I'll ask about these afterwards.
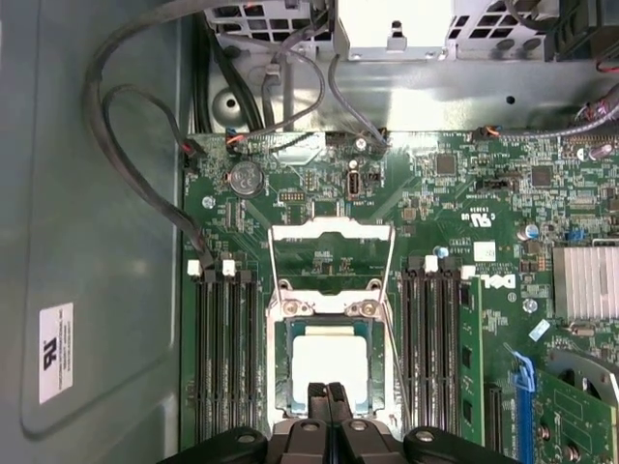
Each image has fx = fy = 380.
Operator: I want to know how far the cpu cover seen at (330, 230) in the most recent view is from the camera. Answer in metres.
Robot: 0.183
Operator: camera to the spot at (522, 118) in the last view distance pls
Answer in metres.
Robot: 0.248
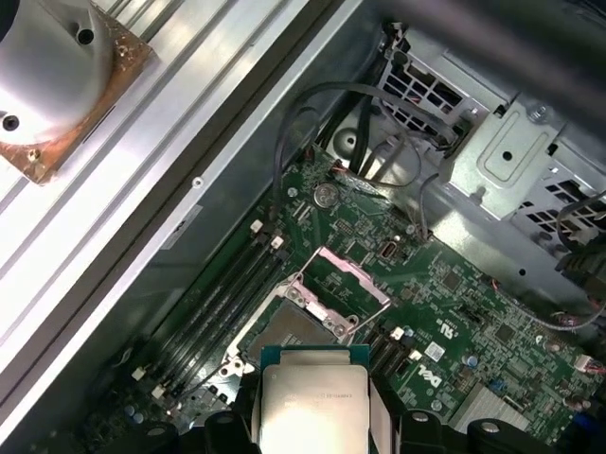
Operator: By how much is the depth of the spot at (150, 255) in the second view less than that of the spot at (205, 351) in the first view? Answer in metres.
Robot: 0.073
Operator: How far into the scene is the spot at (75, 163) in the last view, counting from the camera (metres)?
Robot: 0.332
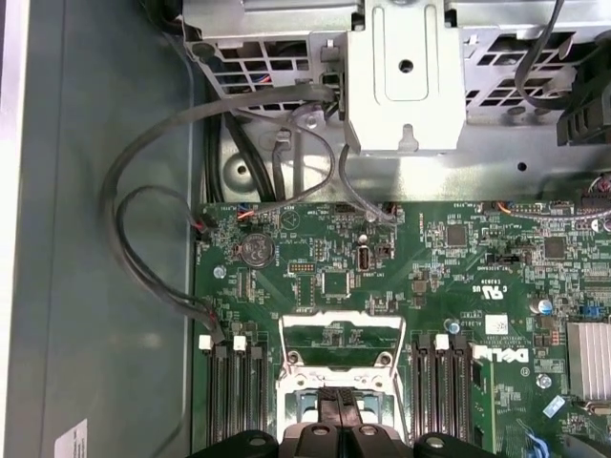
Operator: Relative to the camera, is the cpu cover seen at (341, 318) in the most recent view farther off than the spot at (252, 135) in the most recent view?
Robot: No
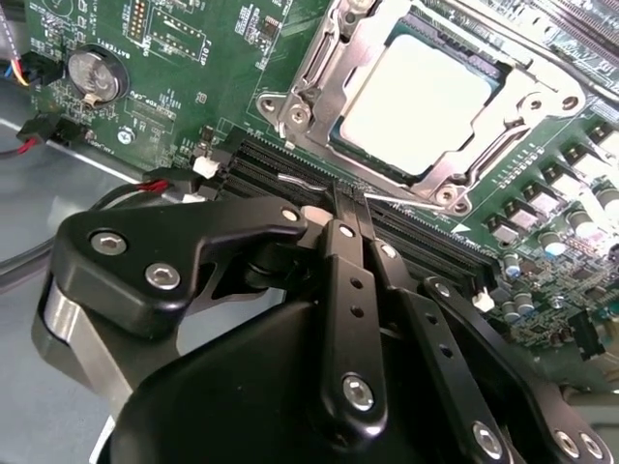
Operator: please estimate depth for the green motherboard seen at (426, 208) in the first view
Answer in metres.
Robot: 0.233
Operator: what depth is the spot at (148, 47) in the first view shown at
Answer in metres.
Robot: 0.199
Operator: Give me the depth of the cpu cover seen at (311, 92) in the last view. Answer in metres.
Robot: 0.140
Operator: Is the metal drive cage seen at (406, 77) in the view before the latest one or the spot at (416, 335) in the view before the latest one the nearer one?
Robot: metal drive cage seen at (406, 77) in the view before the latest one
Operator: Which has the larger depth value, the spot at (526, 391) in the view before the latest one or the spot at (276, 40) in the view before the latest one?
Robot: spot at (526, 391) in the view before the latest one
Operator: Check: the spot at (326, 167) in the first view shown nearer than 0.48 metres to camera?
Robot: Yes
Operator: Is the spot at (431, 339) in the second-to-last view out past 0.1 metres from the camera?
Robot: Yes
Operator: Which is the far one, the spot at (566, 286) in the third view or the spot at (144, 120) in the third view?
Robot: spot at (566, 286) in the third view
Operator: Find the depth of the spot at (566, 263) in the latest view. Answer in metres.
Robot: 0.181
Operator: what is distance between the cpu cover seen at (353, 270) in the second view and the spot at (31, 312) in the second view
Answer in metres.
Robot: 0.280
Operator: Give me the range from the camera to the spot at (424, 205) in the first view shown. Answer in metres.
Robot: 0.233
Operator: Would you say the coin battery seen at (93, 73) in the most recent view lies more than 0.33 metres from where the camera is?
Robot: No
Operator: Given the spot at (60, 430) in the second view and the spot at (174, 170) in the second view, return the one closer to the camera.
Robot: spot at (174, 170) in the second view
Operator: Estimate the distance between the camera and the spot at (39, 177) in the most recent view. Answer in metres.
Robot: 0.162
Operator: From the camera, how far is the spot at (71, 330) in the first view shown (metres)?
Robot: 0.135
